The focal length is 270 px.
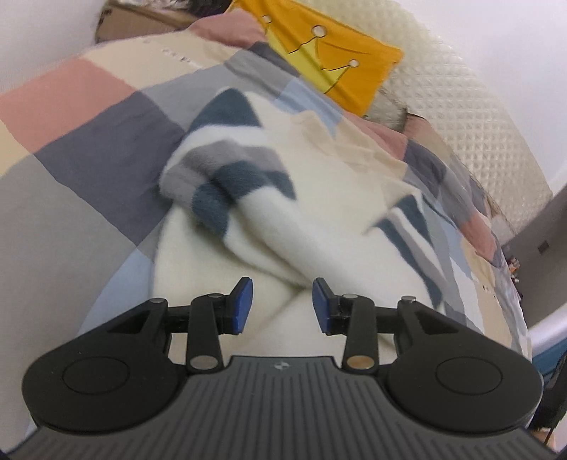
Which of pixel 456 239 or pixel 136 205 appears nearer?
pixel 136 205

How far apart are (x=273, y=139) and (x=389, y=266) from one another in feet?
0.76

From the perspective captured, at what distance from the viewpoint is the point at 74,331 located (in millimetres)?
128

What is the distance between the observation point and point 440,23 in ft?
2.44

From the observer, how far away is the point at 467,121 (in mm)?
903

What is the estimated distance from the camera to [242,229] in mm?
226

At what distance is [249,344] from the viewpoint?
182 mm

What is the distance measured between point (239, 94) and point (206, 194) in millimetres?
186

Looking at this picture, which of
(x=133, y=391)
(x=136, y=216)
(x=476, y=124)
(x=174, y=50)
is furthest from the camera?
(x=476, y=124)

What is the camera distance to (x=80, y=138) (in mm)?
222

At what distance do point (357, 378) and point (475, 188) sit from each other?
1.28 meters

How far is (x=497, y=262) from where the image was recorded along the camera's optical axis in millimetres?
827

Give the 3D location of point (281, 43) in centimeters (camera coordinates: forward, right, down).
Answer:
(73.6, -0.8, -59.5)

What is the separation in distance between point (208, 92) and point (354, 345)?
18.91 inches

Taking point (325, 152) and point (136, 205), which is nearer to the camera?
point (136, 205)

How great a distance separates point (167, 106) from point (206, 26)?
467 mm

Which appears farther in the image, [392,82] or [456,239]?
[392,82]

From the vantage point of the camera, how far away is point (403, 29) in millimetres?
762

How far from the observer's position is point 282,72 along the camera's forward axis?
2.052ft

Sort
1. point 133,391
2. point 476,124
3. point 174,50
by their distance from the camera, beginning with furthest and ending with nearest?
point 476,124 → point 174,50 → point 133,391

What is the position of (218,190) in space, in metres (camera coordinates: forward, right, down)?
(0.225, -0.056, -0.028)

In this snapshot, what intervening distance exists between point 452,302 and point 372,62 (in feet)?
2.64

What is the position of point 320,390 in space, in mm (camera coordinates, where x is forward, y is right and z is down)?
(50, 8, 37)
